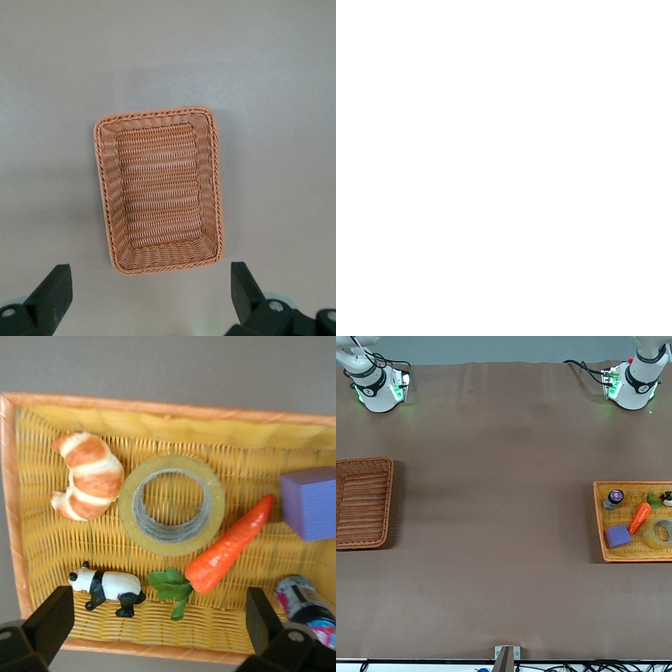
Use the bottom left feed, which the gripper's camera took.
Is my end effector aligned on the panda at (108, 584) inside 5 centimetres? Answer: no
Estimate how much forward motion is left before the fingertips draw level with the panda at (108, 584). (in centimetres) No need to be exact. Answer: It's 18 centimetres.
